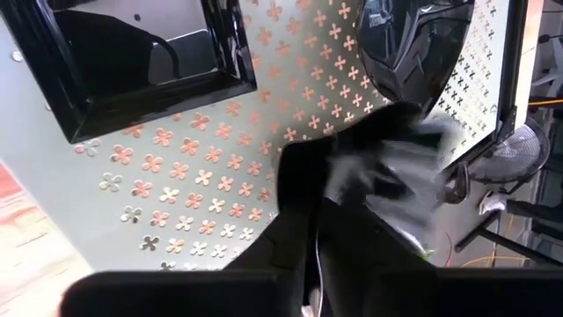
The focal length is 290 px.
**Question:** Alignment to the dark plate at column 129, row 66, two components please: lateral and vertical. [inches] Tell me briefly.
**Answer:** Adjust 2.4 inches left and 2.0 inches up.

